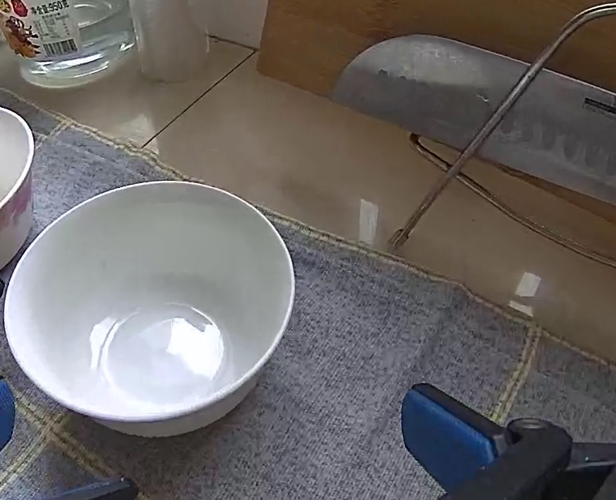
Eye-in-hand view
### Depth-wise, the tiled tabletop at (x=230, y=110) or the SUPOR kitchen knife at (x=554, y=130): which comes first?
SUPOR kitchen knife

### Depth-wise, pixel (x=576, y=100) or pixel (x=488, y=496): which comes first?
pixel (x=488, y=496)

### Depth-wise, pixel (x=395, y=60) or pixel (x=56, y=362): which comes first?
pixel (x=56, y=362)

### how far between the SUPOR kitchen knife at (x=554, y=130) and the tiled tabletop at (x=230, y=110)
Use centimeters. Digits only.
20.7

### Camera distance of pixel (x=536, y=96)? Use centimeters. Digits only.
22.8

